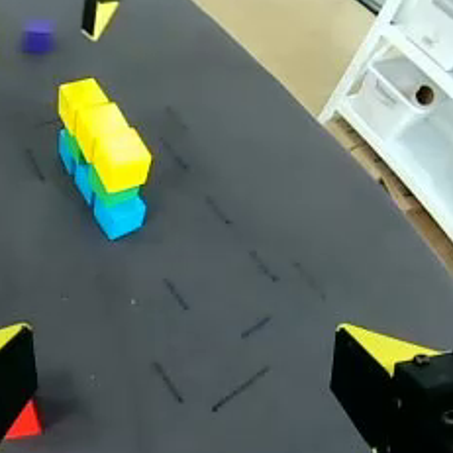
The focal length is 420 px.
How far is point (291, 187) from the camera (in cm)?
43.1
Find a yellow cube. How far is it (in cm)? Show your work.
Location: (122, 159)
Edge pixels: (114, 131), (128, 188)
Span in the image = √((128 - 114)² + (188 - 131)²) = 59 px
Actual span ≈ 4.2 cm
Depth = focal length · actual span / span in the image = 420 · 4.2 / 59 = 29.9 cm
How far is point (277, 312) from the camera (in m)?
0.335
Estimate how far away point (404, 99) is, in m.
1.407
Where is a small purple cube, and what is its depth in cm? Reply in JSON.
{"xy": [40, 32], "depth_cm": 43.9}
